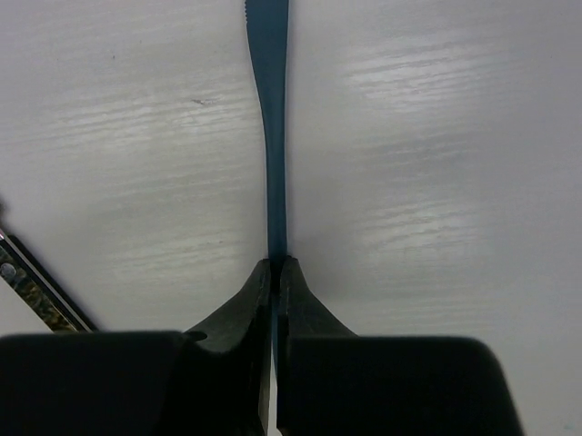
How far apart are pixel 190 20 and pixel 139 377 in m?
0.123

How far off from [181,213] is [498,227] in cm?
12.7

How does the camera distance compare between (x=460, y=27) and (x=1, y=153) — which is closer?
(x=460, y=27)

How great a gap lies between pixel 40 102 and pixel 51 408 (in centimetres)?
13.9

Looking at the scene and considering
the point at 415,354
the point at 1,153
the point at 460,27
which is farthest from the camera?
the point at 1,153

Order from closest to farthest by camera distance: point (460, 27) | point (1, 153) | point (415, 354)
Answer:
point (415, 354)
point (460, 27)
point (1, 153)

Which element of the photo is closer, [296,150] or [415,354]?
[415,354]

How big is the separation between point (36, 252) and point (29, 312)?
34 millimetres

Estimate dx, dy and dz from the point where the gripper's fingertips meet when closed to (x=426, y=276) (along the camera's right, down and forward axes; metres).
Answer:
(0.062, 0.004, 0.002)

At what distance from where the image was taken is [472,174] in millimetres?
135

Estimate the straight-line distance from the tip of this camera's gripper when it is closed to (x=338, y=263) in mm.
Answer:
24

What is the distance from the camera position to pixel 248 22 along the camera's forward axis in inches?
4.61

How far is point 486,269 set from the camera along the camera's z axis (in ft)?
0.487

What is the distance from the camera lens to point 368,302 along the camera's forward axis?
0.156 m

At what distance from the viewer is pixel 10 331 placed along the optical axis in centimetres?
17.0

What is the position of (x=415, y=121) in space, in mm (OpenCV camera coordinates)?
(44, -36, 129)

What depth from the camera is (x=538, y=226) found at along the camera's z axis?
141mm

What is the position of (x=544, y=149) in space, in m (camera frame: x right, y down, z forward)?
(0.092, -0.026, 0.131)

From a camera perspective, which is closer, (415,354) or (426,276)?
(415,354)

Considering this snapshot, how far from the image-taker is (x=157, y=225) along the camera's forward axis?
5.80 inches

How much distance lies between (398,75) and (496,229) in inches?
2.84

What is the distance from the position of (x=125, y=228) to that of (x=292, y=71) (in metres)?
0.092

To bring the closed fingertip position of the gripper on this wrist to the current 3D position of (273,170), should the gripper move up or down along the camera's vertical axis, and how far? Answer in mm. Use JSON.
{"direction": "up", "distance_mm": 38}

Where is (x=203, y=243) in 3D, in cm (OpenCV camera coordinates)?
(-3.7, 1.0, 14.9)

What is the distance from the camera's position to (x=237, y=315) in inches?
3.42

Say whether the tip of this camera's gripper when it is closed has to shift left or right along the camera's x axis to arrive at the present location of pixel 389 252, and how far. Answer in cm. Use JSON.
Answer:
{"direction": "right", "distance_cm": 4.5}

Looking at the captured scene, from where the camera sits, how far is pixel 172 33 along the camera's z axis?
12.2 centimetres
